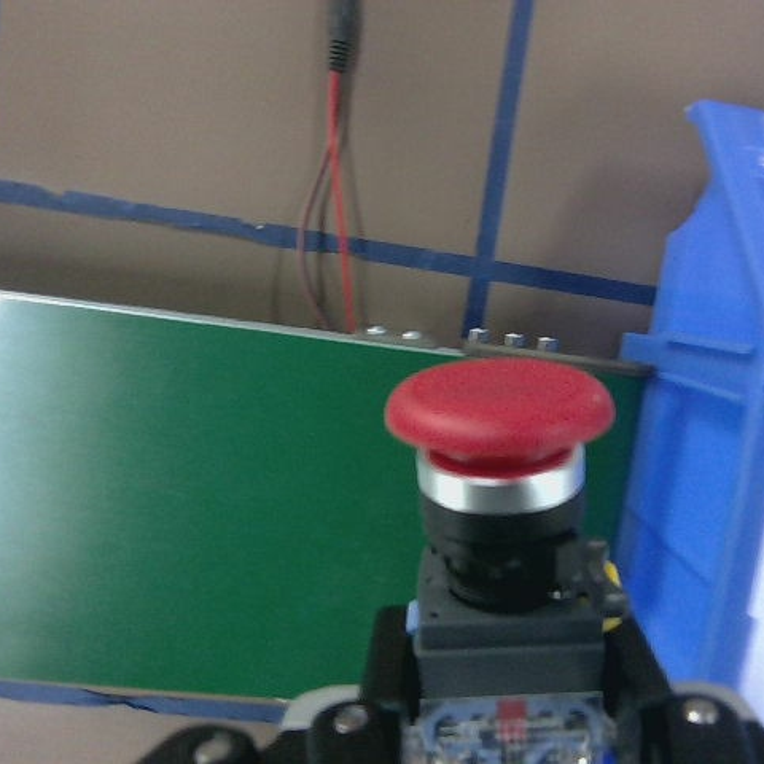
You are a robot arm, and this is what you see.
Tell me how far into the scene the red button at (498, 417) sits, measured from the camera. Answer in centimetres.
That's 13.1 cm.
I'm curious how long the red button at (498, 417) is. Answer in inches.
1.7 in, roughly.
